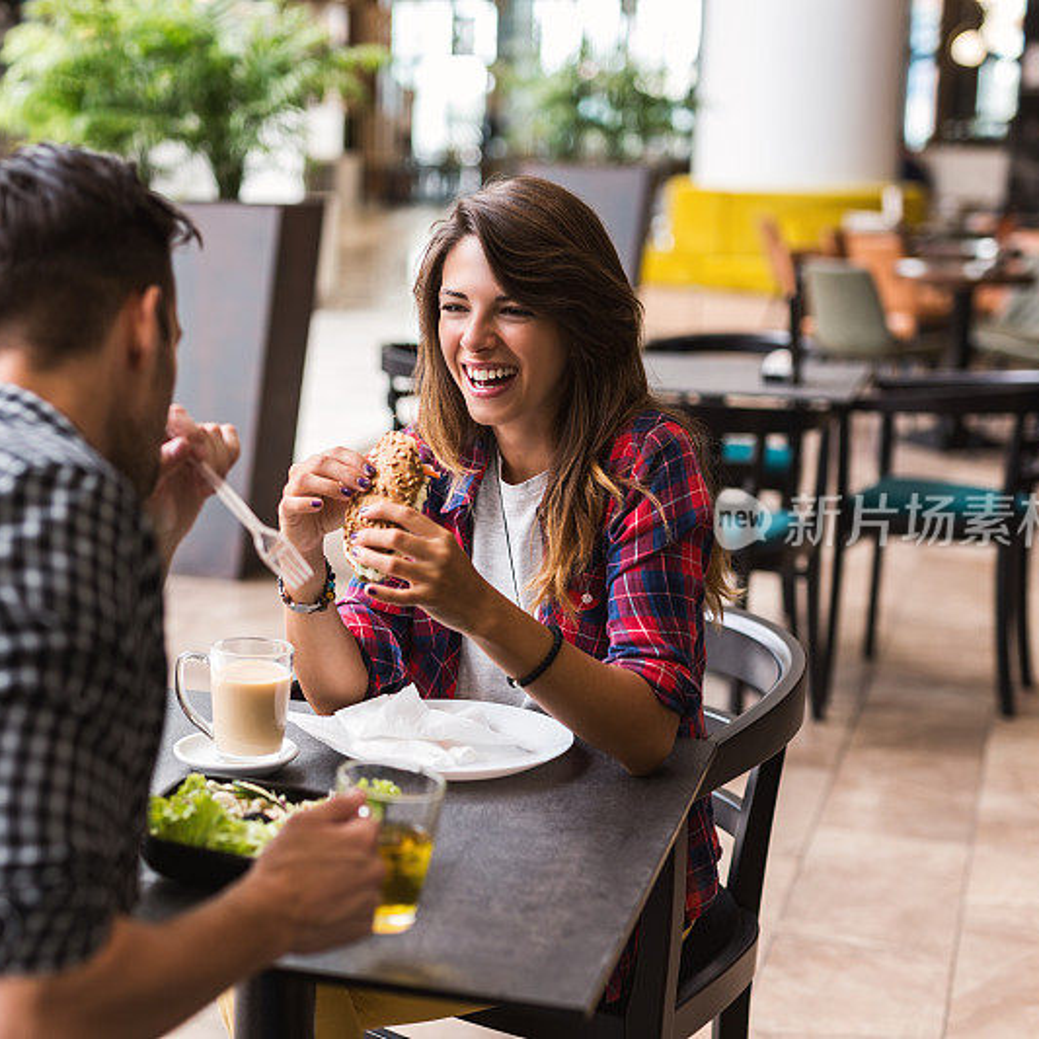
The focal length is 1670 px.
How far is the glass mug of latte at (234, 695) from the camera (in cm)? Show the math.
Opposite edges: (234, 637), (235, 757)
Real span: about 11.7 cm
Apparent span = sqrt((235 - 234)^2 + (757 - 637)^2) = 120 px
Distance = focal length * real span / apparent span = 1670 * 11.7 / 120 = 162.8 cm
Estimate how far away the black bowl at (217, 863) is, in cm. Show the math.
Opposite edges: (145, 862), (324, 793)
Real span: about 15.4 cm
Apparent span = sqrt((324 - 145)^2 + (862 - 793)^2) = 192 px
Distance = focal length * real span / apparent span = 1670 * 15.4 / 192 = 133.9 cm
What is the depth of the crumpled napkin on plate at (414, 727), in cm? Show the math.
Opposite edges: (293, 713), (542, 764)
Real span: about 25.8 cm
Apparent span = sqrt((542 - 293)^2 + (764 - 713)^2) = 254 px
Distance = focal length * real span / apparent span = 1670 * 25.8 / 254 = 169.6 cm
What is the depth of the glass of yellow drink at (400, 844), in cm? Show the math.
Opposite edges: (401, 767), (374, 934)
Real span: about 12.7 cm
Apparent span = sqrt((401 - 374)^2 + (934 - 767)^2) = 169 px
Distance = focal length * real span / apparent span = 1670 * 12.7 / 169 = 125.5 cm
